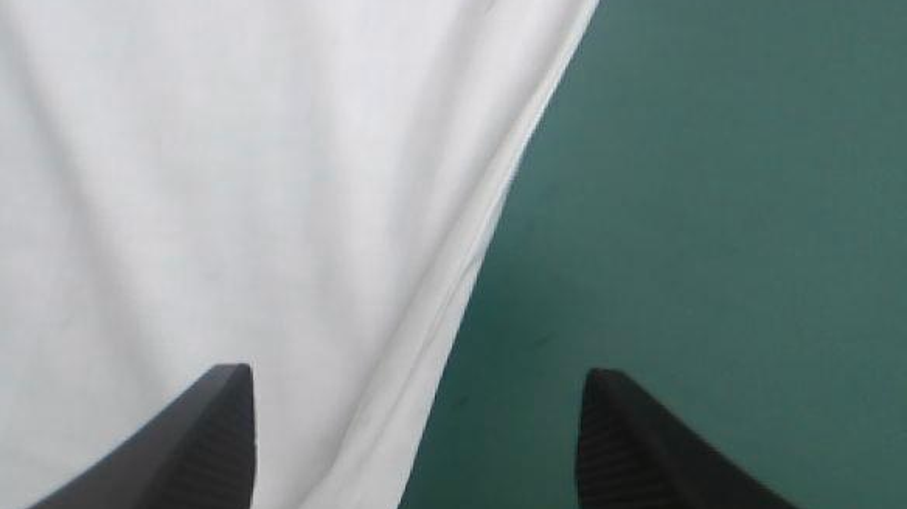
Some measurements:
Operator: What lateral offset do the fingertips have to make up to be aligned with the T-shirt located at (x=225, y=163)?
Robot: left 60 mm
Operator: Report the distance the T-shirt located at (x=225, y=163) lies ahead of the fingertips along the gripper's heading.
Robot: 132 mm
